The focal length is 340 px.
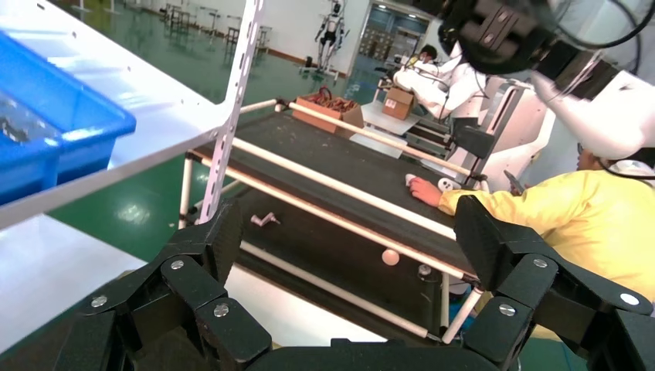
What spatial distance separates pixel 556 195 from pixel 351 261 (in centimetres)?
77.3

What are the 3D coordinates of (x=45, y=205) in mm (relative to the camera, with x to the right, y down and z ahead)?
(-261, 15, 307)

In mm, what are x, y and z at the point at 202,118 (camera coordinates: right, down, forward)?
(-209, -118, 558)

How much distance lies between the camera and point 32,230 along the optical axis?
735 millimetres

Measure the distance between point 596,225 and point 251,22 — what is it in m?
1.078

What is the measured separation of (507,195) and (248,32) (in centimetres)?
95.4

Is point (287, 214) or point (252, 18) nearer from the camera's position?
point (252, 18)

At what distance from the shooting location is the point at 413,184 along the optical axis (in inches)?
50.62

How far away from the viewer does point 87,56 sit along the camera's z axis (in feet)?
1.808

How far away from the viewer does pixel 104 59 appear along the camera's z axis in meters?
0.564

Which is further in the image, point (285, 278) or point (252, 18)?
point (285, 278)

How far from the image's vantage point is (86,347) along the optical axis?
0.079 m

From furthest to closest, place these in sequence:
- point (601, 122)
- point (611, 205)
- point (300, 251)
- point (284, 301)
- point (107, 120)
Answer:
point (300, 251)
point (611, 205)
point (284, 301)
point (601, 122)
point (107, 120)

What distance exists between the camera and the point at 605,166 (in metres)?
1.063

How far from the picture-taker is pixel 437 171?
5.197ft

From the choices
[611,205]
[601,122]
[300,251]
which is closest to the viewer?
[601,122]

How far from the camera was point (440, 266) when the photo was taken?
999mm

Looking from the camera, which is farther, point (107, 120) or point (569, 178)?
point (569, 178)

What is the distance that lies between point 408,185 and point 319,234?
1.471 ft

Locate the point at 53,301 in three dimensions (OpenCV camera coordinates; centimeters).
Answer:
(-50.4, 20.6, 61.1)

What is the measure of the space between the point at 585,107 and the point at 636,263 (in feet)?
2.464

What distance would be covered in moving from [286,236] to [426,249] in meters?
0.607

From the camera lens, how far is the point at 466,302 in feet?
3.431
